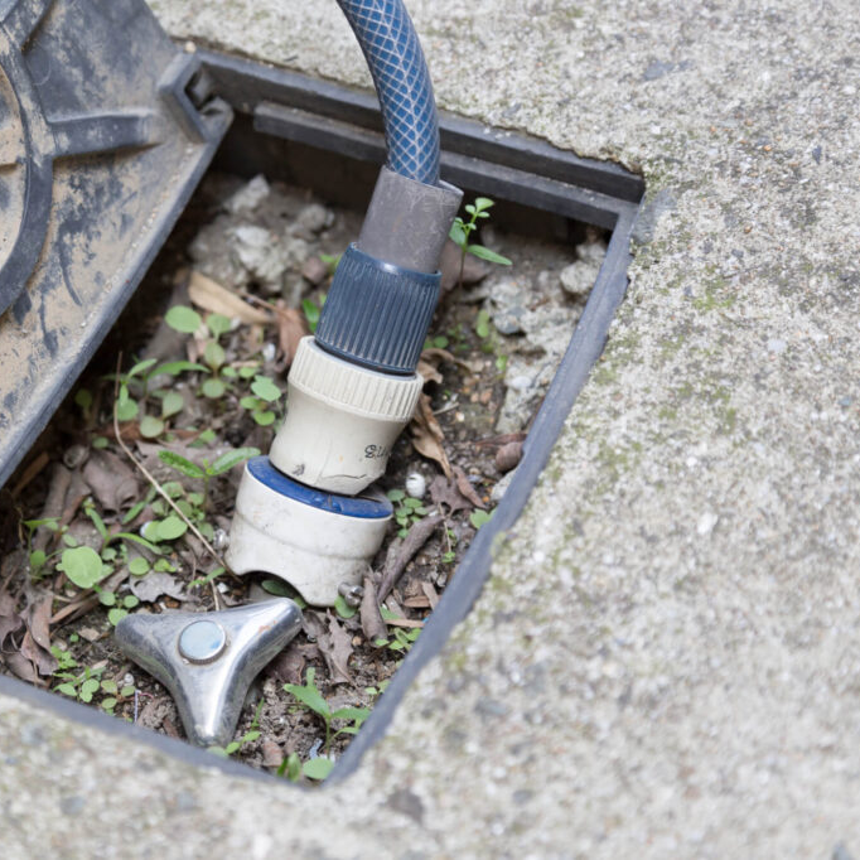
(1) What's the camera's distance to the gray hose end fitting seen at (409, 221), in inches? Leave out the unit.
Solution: 15
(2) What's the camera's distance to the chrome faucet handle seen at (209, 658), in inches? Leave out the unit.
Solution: 14
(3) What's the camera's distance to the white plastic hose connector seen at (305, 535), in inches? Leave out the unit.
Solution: 15
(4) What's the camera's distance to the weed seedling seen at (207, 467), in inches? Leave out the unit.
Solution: 16
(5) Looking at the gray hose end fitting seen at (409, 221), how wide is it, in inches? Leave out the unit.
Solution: 1
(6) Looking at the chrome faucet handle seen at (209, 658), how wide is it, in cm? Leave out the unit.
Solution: 4
